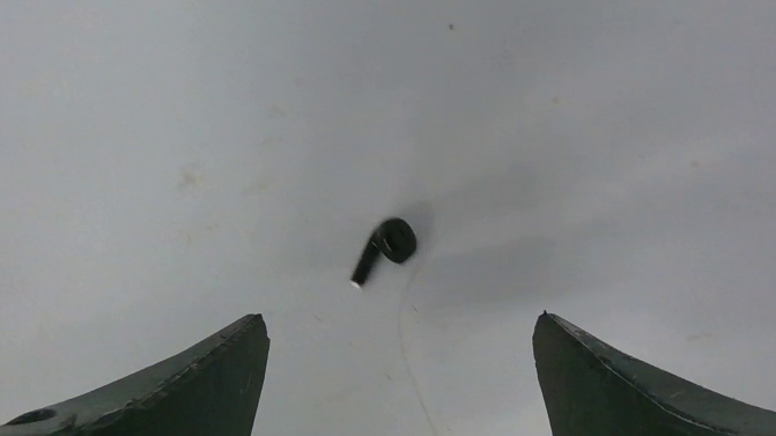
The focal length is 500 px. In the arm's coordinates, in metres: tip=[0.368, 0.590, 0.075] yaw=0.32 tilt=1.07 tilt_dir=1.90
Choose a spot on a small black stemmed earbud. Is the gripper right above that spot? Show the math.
Small black stemmed earbud: at (392, 242)
Going straight down, the gripper lands at: (404, 333)
Gap right in the picture ~ -0.004 m
Gap up in the picture ~ 0.037 m
Picture right, in the arm's axes = (cos(yaw), sin(yaw)) = (cos(0.32), sin(0.32)) = (0.949, 0.315)
Picture up, in the arm's axes = (-sin(yaw), cos(yaw)) = (-0.315, 0.949)
Move = gap right * picture right + gap up * picture up = -0.004 * (0.949, 0.315) + 0.037 * (-0.315, 0.949) = (-0.015, 0.034) m
Goal = tip + move = (0.368, 0.590) + (-0.015, 0.034) = (0.353, 0.624) m
Distance to move = sqrt((-0.015)**2 + 0.034**2) = 0.037 m
Lined up (within 0.02 m)? 0.037 >= 0.02, so no
